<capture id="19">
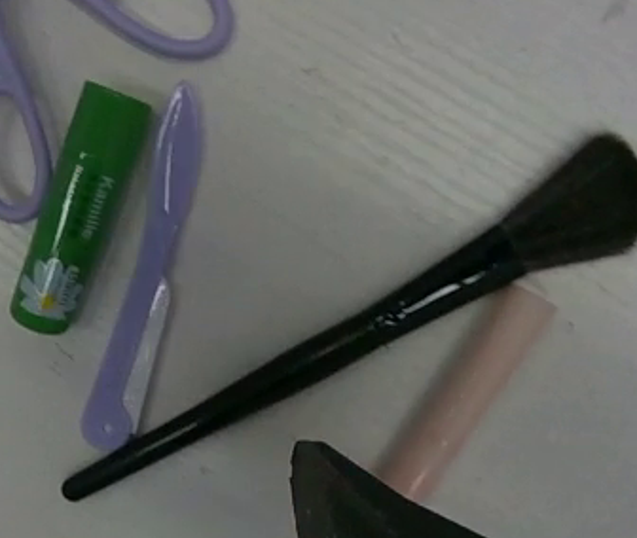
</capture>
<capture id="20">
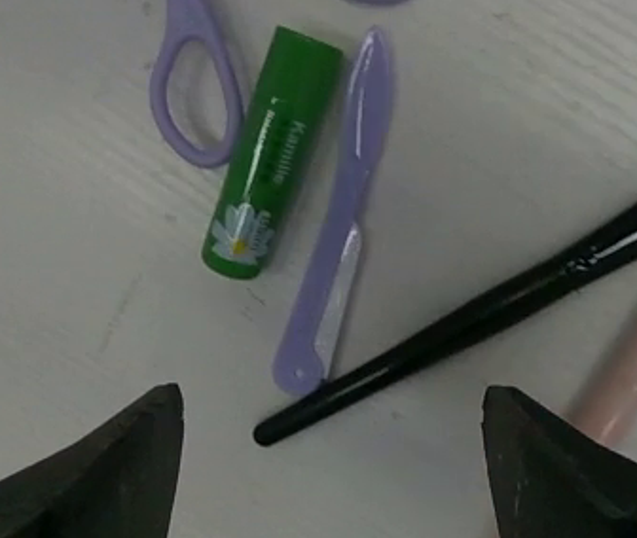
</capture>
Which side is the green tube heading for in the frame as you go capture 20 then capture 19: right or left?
left
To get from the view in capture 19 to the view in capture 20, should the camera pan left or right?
left
